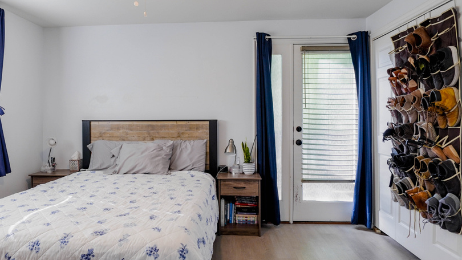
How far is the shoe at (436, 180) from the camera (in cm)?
207.0
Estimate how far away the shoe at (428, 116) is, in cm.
212.7
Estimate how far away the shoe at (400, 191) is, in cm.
248.6
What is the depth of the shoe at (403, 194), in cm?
238.7
